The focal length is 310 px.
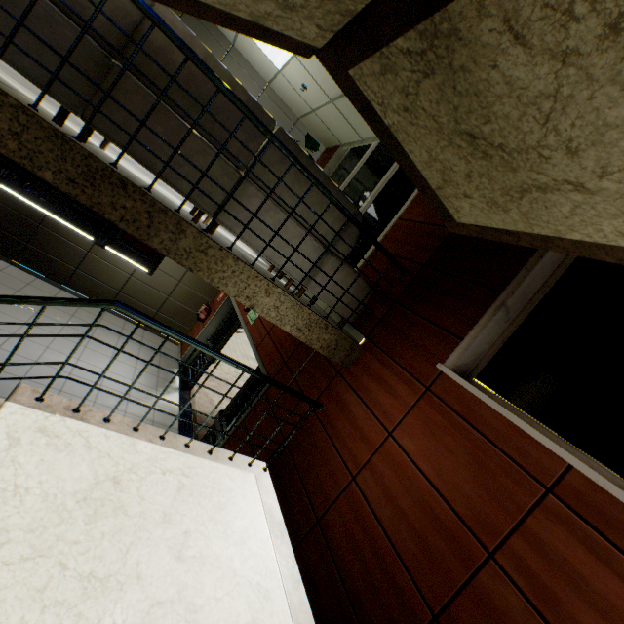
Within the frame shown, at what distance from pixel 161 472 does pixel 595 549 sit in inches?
110

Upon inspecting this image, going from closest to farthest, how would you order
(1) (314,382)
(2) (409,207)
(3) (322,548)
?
1. (3) (322,548)
2. (1) (314,382)
3. (2) (409,207)

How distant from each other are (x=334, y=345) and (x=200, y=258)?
1564 mm

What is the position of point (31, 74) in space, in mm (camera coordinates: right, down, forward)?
(-1799, -1523, 2002)

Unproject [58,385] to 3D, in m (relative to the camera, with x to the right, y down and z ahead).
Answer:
(-4.00, 1.16, 4.93)

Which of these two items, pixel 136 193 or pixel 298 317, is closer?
pixel 136 193

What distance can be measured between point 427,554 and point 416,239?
9.86 feet

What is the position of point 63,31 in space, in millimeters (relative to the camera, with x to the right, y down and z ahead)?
(-1580, -1785, 1986)

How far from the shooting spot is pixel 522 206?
2.22 meters

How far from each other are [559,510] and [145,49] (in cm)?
385

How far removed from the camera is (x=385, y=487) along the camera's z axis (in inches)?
96.0

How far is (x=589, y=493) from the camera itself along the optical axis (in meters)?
1.63

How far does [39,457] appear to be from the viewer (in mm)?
2014

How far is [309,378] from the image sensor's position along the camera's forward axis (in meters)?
3.83

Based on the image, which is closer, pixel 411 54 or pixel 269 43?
pixel 411 54

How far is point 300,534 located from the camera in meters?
2.78

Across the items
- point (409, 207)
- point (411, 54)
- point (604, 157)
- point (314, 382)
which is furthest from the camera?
point (409, 207)

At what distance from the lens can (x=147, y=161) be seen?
7.82ft

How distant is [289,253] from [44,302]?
1922 mm

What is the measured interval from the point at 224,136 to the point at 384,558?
3.39 m

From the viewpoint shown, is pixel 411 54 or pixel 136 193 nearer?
pixel 411 54

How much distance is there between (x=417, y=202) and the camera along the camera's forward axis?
4.08 m

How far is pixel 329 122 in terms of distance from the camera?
699cm
